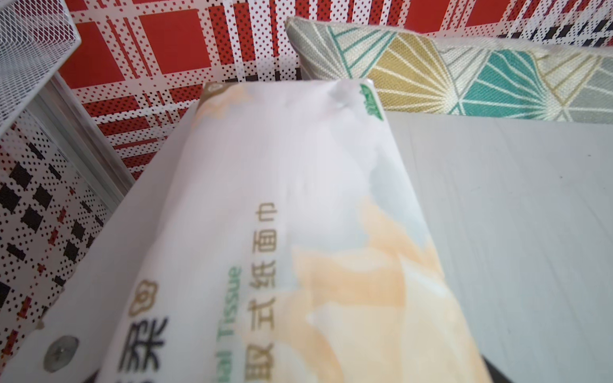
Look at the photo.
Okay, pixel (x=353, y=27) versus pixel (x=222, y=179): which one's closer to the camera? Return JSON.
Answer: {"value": "pixel (x=222, y=179)"}
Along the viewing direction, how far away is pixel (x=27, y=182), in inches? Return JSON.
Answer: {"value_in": 11.2}
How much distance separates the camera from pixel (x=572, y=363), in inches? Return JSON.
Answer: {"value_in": 4.3}
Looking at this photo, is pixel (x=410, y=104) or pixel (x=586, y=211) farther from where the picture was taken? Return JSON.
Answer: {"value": "pixel (x=410, y=104)"}
